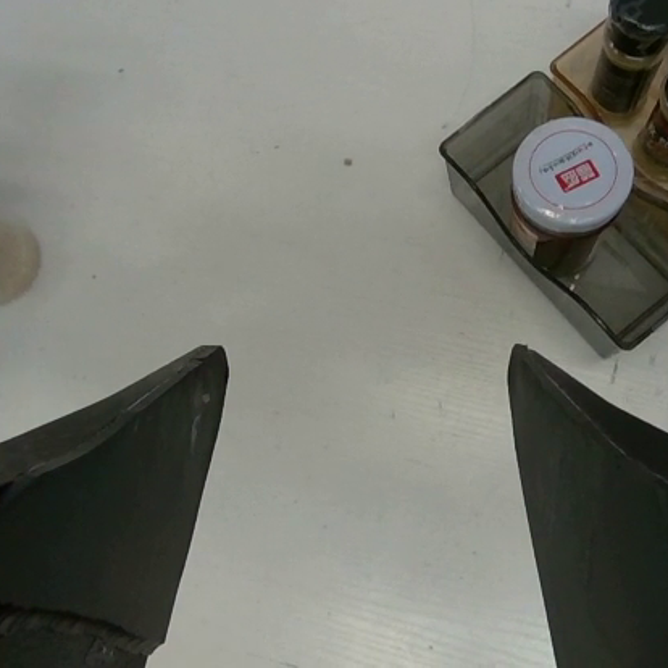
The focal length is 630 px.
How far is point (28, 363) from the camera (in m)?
0.447
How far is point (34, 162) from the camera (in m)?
0.491
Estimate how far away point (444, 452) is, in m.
0.394
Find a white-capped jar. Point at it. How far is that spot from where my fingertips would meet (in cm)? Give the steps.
Where the fingertips would meet: at (365, 360), depth ≈ 14.9 cm
White-capped jar: at (573, 163), depth ≈ 32.6 cm
Forward = object depth - fingertip depth = 32.6 - 14.9 = 17.7 cm
Right of the fingertips ≈ 10.0 cm
Down from the fingertips ≈ -8.2 cm
Total distance = √(forward² + right² + down²) = √(17.7² + 10.0² + (-8.2)²) = 21.9 cm
